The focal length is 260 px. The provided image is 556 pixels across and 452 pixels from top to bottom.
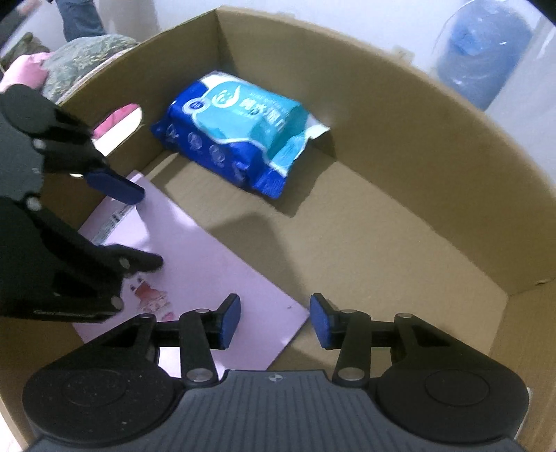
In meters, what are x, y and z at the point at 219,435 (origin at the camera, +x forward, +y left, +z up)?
(0.039, 0.011, -0.038)

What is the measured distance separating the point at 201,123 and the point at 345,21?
0.867 meters

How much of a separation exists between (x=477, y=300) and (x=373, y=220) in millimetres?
130

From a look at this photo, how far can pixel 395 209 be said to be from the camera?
214mm

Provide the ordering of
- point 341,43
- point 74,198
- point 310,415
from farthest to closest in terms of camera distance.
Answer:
1. point 74,198
2. point 341,43
3. point 310,415

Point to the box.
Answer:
(417,115)

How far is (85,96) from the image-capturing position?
0.134 meters

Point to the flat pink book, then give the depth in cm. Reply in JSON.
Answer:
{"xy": [209, 264], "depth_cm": 19.6}

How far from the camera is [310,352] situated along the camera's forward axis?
0.176 metres

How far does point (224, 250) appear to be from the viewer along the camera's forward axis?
7.90 inches

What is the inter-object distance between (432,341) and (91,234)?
265 millimetres

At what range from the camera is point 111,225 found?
20.7 cm

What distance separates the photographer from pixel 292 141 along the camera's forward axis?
20.1 centimetres

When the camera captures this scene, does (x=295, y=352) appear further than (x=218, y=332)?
Yes

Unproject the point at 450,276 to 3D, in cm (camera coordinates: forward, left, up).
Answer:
(19.3, -15.5, -3.5)

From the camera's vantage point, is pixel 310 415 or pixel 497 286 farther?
pixel 497 286

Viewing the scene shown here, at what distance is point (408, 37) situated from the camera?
589mm

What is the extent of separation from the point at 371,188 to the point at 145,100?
0.706ft

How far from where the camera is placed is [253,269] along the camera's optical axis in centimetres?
19.5
